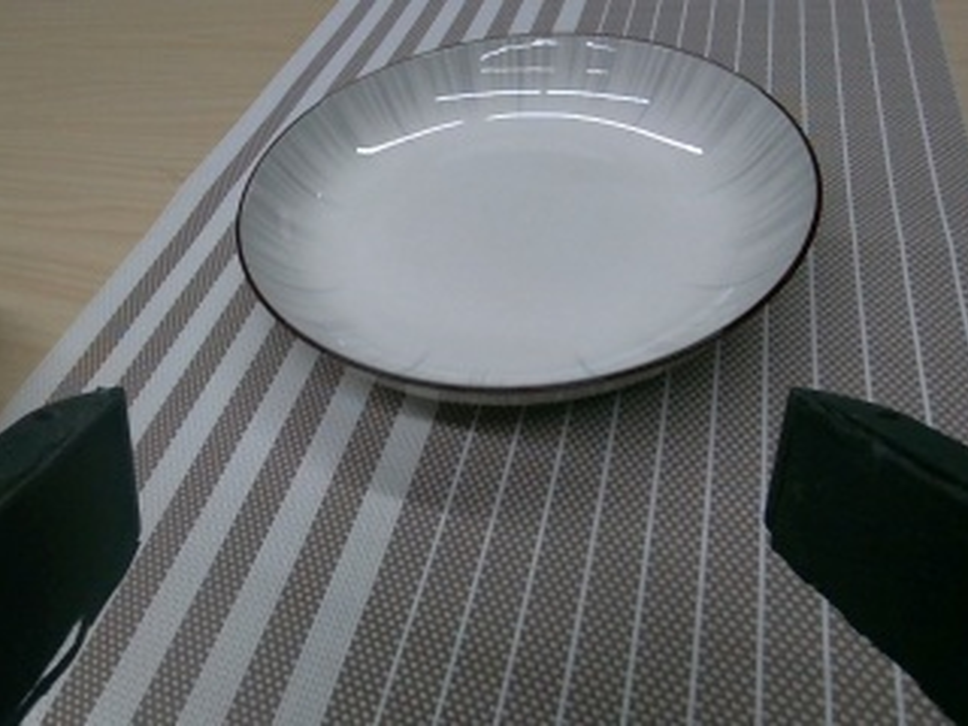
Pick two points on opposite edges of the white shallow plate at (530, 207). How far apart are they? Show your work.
Actual size ≈ 17.5 cm
Edge pixels: (237, 219), (815, 219)
Size in pixels = 815 - 237 = 578 px
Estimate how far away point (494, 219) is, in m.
0.247
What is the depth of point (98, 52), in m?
0.417
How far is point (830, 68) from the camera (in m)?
0.273
